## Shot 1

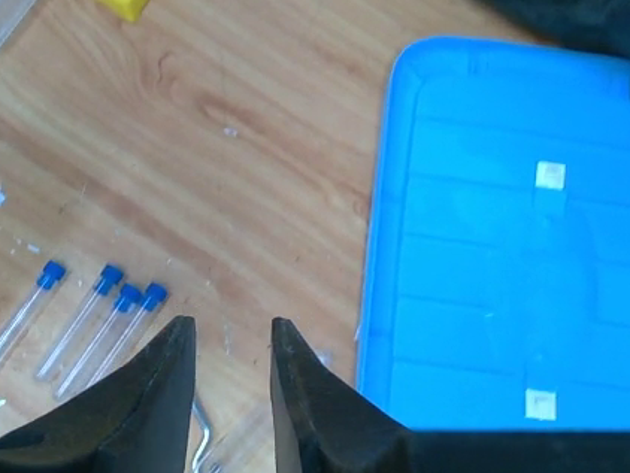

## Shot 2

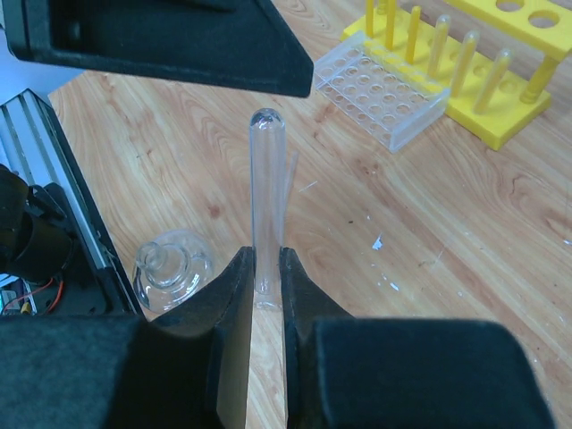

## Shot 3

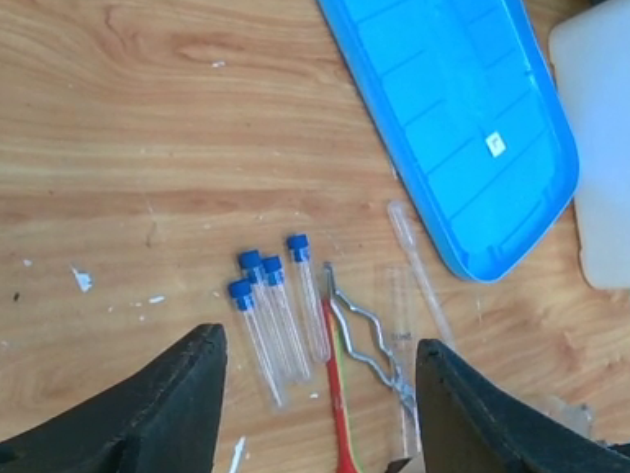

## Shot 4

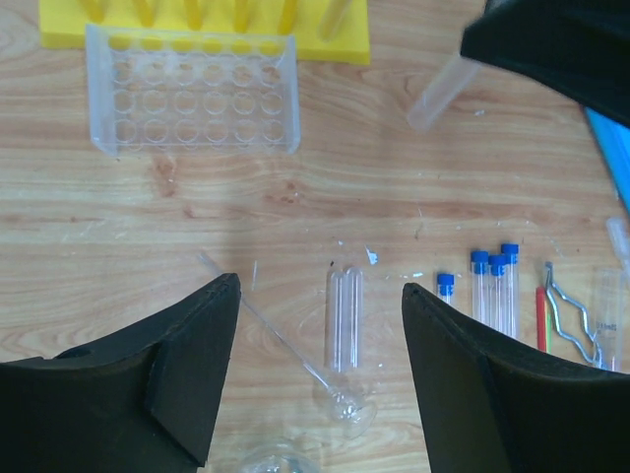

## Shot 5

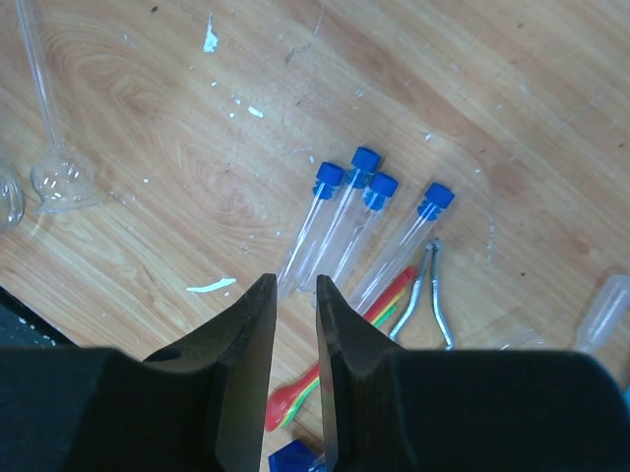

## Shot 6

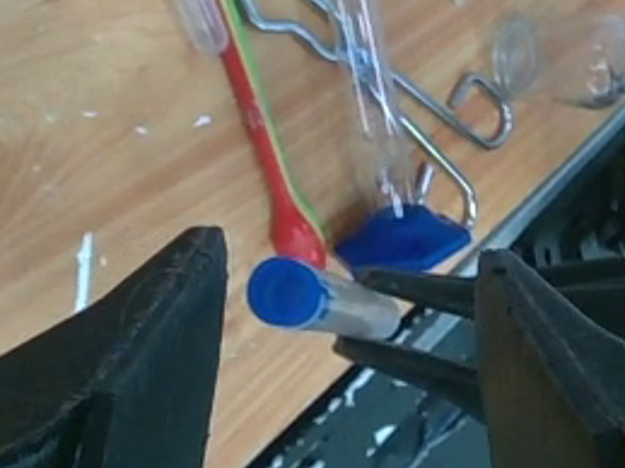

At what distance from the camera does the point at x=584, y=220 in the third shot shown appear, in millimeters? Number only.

643

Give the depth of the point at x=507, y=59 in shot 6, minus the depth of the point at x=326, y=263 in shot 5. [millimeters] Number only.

252

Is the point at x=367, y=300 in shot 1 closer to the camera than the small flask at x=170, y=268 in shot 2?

No

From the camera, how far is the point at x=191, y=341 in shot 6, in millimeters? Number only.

123

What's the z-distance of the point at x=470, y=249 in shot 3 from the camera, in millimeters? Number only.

526

